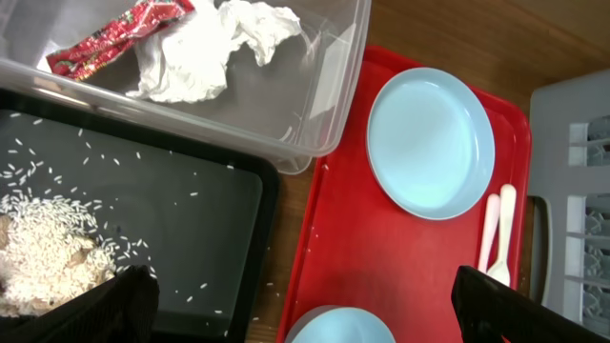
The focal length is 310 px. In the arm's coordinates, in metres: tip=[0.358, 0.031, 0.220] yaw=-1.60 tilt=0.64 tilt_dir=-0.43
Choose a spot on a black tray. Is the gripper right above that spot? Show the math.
Black tray: at (204, 232)
Going straight down, the gripper lands at: (242, 232)
Gap right in the picture ≈ -0.037 m
Gap up in the picture ≈ 0.002 m
Picture right, in the arm's axes = (cos(yaw), sin(yaw)) = (cos(-1.60), sin(-1.60)) = (-0.029, -1.000)
Picture up, in the arm's axes = (-sin(yaw), cos(yaw)) = (1.000, -0.029)
Move = gap right × picture right + gap up × picture up = -0.037 × (-0.029, -1.000) + 0.002 × (1.000, -0.029) = (0.003, 0.037) m
Target = tip + move = (0.358, 0.031) + (0.003, 0.037) = (0.361, 0.068) m
Length of the move = √(0.003² + 0.037²) = 0.037 m
Lined up (within 0.02 m)? 0.037 ≥ 0.02, so no
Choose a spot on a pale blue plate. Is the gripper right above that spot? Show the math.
Pale blue plate: at (431, 148)
Going straight down, the gripper lands at: (242, 232)
Gap right in the picture ≈ 0.231 m
Gap up in the picture ≈ 0.103 m
Picture right, in the arm's axes = (cos(yaw), sin(yaw)) = (cos(-1.60), sin(-1.60)) = (-0.029, -1.000)
Picture up, in the arm's axes = (-sin(yaw), cos(yaw)) = (1.000, -0.029)
Move = gap right × picture right + gap up × picture up = 0.231 × (-0.029, -1.000) + 0.103 × (1.000, -0.029) = (0.096, -0.234) m
Target = tip + move = (0.358, 0.031) + (0.096, -0.234) = (0.454, -0.203) m
Length of the move = √(0.096² + (-0.234)²) = 0.253 m
Lined up (within 0.02 m)? 0.253 ≥ 0.02, so no
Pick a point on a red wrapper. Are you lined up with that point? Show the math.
Red wrapper: at (77, 61)
Going straight down, the gripper lands at: (242, 232)
Gap right in the picture ≈ -0.147 m
Gap up in the picture ≈ 0.149 m
Picture right, in the arm's axes = (cos(yaw), sin(yaw)) = (cos(-1.60), sin(-1.60)) = (-0.029, -1.000)
Picture up, in the arm's axes = (-sin(yaw), cos(yaw)) = (1.000, -0.029)
Move = gap right × picture right + gap up × picture up = -0.147 × (-0.029, -1.000) + 0.149 × (1.000, -0.029) = (0.153, 0.143) m
Target = tip + move = (0.358, 0.031) + (0.153, 0.143) = (0.511, 0.174) m
Length of the move = √(0.153² + 0.143²) = 0.209 m
Lined up (within 0.02 m)? 0.209 ≥ 0.02, so no
